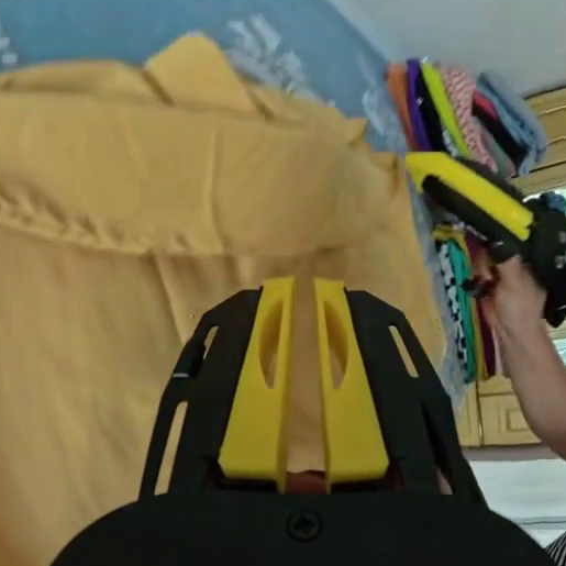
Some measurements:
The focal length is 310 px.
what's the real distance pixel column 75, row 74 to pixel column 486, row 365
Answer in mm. ~799 mm
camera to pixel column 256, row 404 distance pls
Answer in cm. Maybe 7.4 cm.
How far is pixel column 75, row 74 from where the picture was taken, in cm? It's about 12.5 cm away.
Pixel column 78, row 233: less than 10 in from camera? Yes
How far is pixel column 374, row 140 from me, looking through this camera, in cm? Estimated at 47.9 cm.
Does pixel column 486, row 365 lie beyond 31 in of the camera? No
